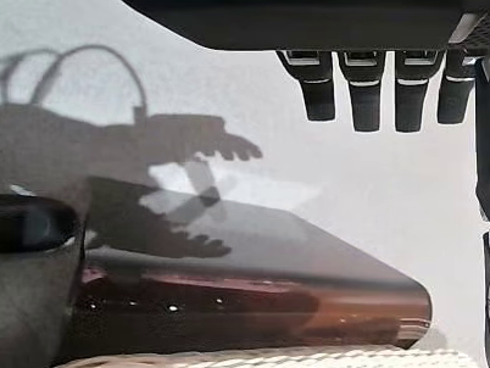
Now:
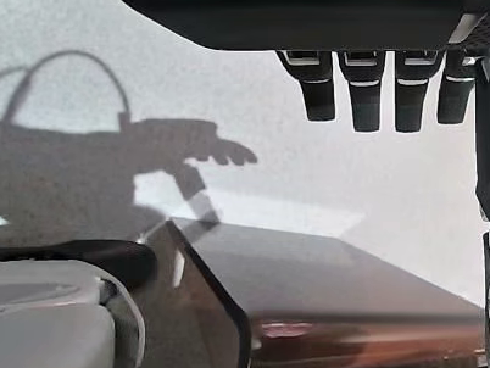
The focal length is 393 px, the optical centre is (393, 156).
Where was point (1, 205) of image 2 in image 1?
out of view
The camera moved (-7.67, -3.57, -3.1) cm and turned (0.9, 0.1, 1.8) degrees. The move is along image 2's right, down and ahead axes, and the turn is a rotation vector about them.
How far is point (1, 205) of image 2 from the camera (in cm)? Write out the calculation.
Match in image 1: out of view, so can't triangulate
Depth ≈ 43.3 cm
